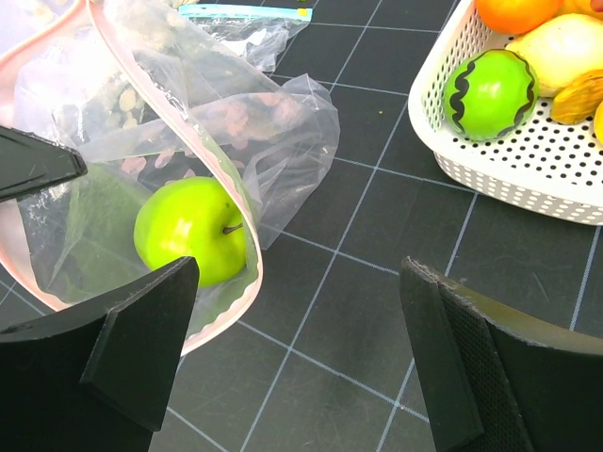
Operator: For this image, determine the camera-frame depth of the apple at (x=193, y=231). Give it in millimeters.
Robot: around 231 mm
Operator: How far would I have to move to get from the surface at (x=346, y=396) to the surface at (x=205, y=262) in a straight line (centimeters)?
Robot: around 18.7 cm
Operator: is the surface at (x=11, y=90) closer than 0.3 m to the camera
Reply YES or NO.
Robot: YES
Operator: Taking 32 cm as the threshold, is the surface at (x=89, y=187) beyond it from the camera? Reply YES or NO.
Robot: NO
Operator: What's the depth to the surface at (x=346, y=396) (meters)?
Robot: around 0.327 m
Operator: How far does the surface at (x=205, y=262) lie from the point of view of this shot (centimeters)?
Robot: around 23.6 cm
